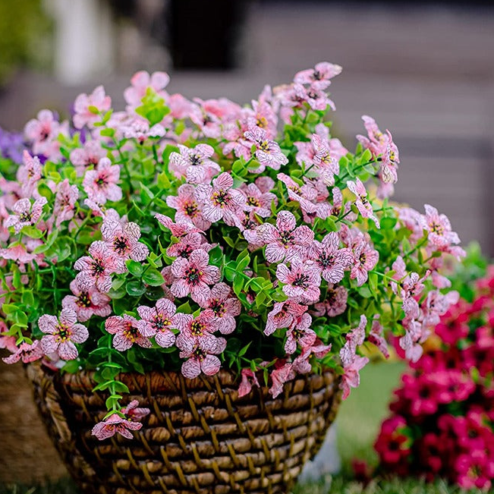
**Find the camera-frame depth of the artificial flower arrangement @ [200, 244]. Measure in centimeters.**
77.4 centimeters

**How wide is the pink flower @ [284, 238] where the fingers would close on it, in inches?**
1.5 inches

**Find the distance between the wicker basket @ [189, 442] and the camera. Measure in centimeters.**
81.2 centimeters

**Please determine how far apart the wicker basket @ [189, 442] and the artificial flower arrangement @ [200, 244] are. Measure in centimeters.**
15.6 centimeters

